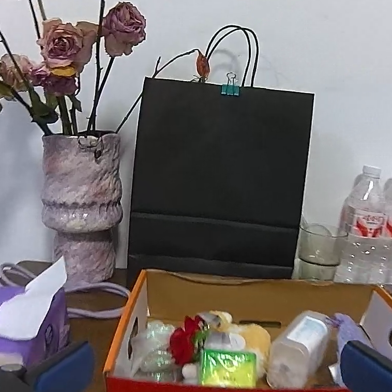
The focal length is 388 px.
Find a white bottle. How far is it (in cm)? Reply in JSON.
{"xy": [299, 352], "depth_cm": 36.2}
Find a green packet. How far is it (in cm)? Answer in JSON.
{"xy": [227, 368], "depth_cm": 32.0}
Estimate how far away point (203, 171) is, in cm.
54.2
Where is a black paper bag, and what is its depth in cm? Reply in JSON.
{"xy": [219, 181], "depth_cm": 54.7}
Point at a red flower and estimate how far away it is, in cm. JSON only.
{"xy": [188, 342], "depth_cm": 35.2}
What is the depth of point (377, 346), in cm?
46.8
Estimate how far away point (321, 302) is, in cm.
51.3
